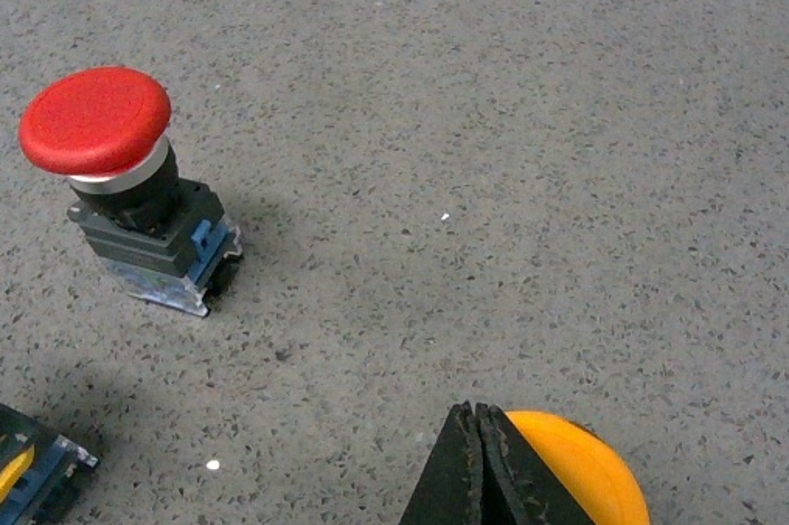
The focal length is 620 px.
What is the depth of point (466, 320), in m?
0.21
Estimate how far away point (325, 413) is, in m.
0.20
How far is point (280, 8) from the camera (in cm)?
32.2
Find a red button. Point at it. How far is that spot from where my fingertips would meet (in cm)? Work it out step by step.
Where the fingertips would meet: pixel (451, 424), depth ≈ 10.0 cm
Red button: pixel (97, 121), depth ≈ 15.7 cm
Forward = object depth - fingertip depth = 15.7 - 10.0 = 5.7 cm
Right of the fingertips ≈ -8.6 cm
Down from the fingertips ≈ -6.4 cm
Straight-line distance = sqrt(forward^2 + right^2 + down^2) = sqrt(5.7^2 + (-8.6)^2 + (-6.4)^2) = 12.1 cm
